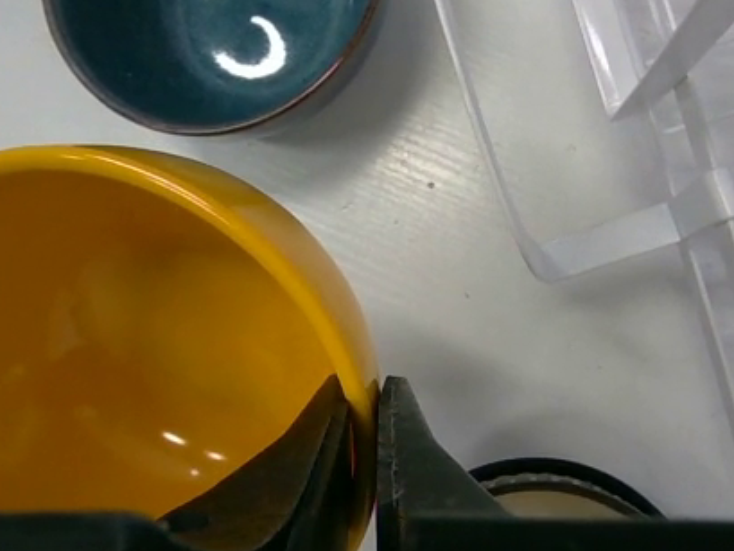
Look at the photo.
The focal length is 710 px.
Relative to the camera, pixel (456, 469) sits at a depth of 0.093 metres.
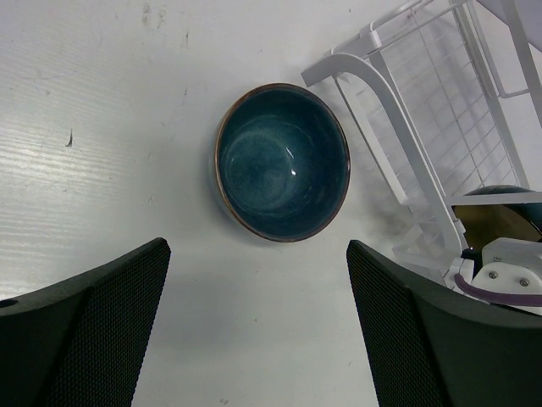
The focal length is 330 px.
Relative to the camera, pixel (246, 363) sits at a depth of 0.340 metres.
